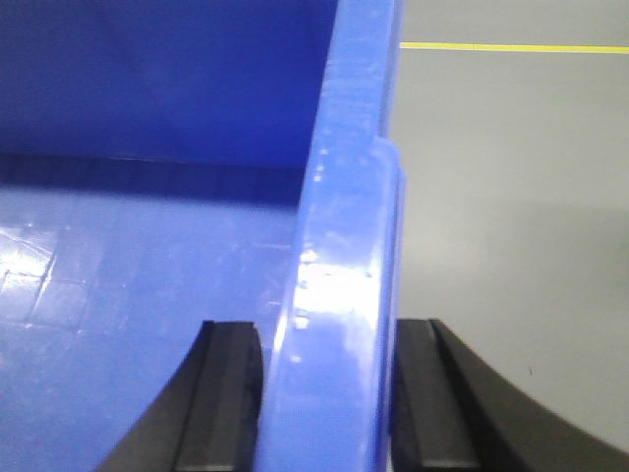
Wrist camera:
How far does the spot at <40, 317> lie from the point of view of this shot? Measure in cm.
30.0
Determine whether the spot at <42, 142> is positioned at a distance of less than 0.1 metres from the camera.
no
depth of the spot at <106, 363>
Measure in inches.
10.5
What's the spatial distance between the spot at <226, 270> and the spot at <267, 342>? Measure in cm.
5.2
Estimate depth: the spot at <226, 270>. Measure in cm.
29.0
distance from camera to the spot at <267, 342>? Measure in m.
0.298
